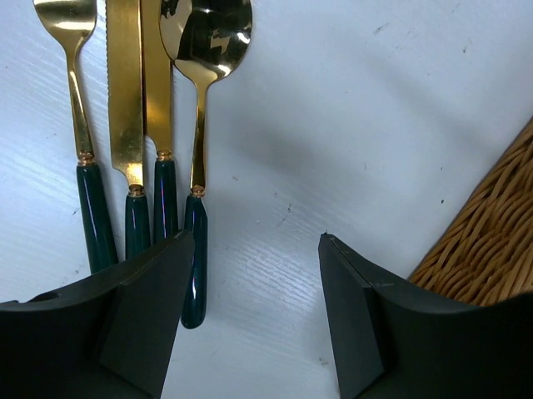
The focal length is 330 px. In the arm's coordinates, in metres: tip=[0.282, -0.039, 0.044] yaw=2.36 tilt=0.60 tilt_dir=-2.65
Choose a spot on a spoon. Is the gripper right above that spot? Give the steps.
Spoon: at (206, 33)
Going straight down, the gripper lands at: (243, 213)
Gap right in the image ~ -0.017 m
Gap up in the image ~ 0.091 m
Image right, in the arm's axes = (cos(yaw), sin(yaw)) = (cos(2.36), sin(2.36)) = (-0.710, 0.704)
Image up, in the arm's axes = (-sin(yaw), cos(yaw)) = (-0.704, -0.710)
Move = gap right * image right + gap up * image up = -0.017 * (-0.710, 0.704) + 0.091 * (-0.704, -0.710) = (-0.052, -0.077) m
Goal = tip + move = (0.282, -0.039) + (-0.052, -0.077) = (0.230, -0.116) m
Distance to move = sqrt((-0.052)**2 + (-0.077)**2) = 0.093 m
Lined up (within 0.02 m)? 0.093 >= 0.02, so no
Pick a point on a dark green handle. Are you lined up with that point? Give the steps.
Dark green handle: at (193, 313)
Going straight down, the gripper lands at: (243, 213)
Gap right in the image ~ -0.031 m
Gap up in the image ~ -0.057 m
Image right, in the arm's axes = (cos(yaw), sin(yaw)) = (cos(2.36), sin(2.36)) = (-0.710, 0.704)
Image up, in the arm's axes = (-sin(yaw), cos(yaw)) = (-0.704, -0.710)
Move = gap right * image right + gap up * image up = -0.031 * (-0.710, 0.704) + (-0.057) * (-0.704, -0.710) = (0.062, 0.019) m
Goal = tip + move = (0.282, -0.039) + (0.062, 0.019) = (0.344, -0.020) m
Distance to move = sqrt(0.062**2 + 0.019**2) = 0.065 m
Lined up (within 0.02 m)? 0.065 >= 0.02, so no
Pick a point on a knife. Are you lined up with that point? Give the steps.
Knife: at (125, 37)
Going straight down, the gripper lands at: (243, 213)
Gap right in the image ~ -0.052 m
Gap up in the image ~ 0.086 m
Image right, in the arm's axes = (cos(yaw), sin(yaw)) = (cos(2.36), sin(2.36)) = (-0.710, 0.704)
Image up, in the arm's axes = (-sin(yaw), cos(yaw)) = (-0.704, -0.710)
Move = gap right * image right + gap up * image up = -0.052 * (-0.710, 0.704) + 0.086 * (-0.704, -0.710) = (-0.024, -0.098) m
Goal = tip + move = (0.282, -0.039) + (-0.024, -0.098) = (0.258, -0.137) m
Distance to move = sqrt((-0.024)**2 + (-0.098)**2) = 0.101 m
Lined up (within 0.02 m)? 0.101 >= 0.02, so no
